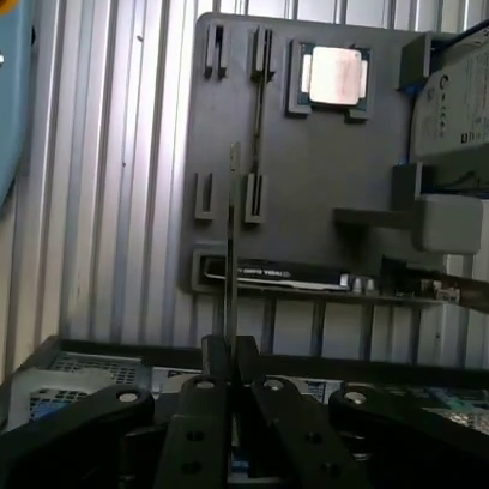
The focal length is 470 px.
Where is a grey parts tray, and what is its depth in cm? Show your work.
Position in the image: (327, 156)
Endpoints: (188, 151), (392, 165)
Size in pixels = √((392 − 188)² + (165 − 151)²) = 204 px
Physical size ≈ 15.9 cm
Depth = focal length × physical size / size in pixels = 470 × 15.9 / 204 = 36.6 cm
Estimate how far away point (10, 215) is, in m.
0.363
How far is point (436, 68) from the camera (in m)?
0.333
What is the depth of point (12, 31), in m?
0.323
